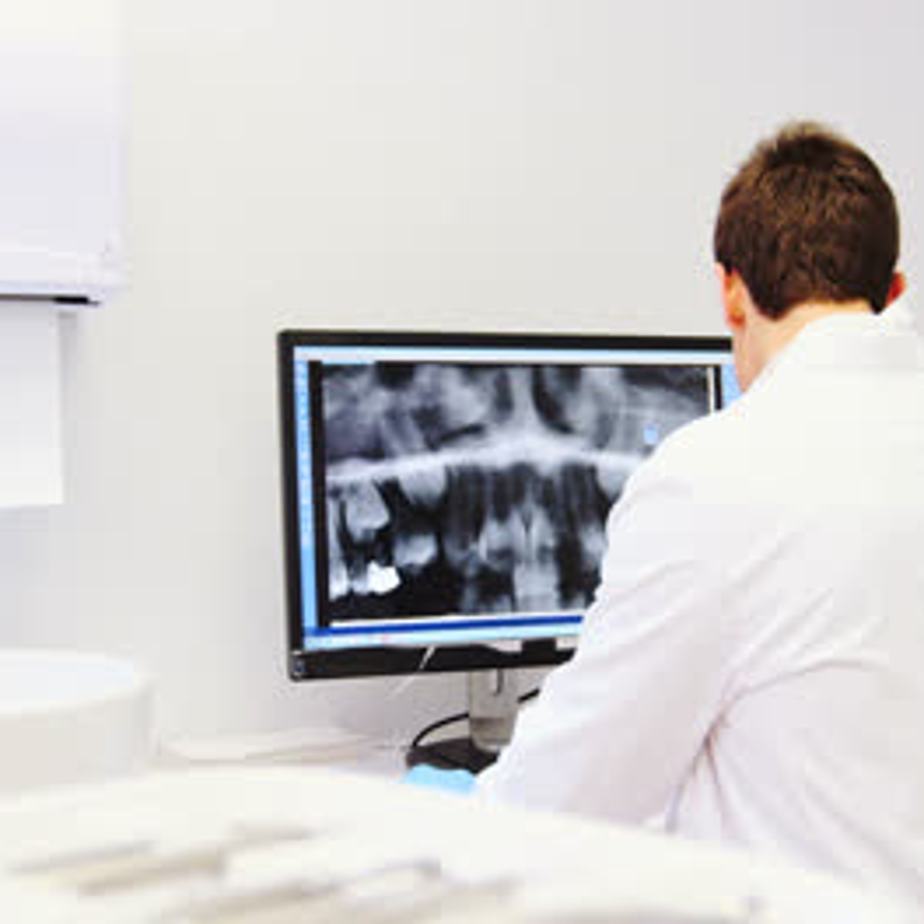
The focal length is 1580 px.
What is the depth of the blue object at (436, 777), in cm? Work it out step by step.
Edge pixels: (405, 774), (477, 783)
Physical size ≈ 7.2 cm
Apparent size = √((477 - 405)² + (783 - 774)²) = 73 px
Distance = focal length · physical size / apparent size = 1580 · 7.2 / 73 = 155.8 cm
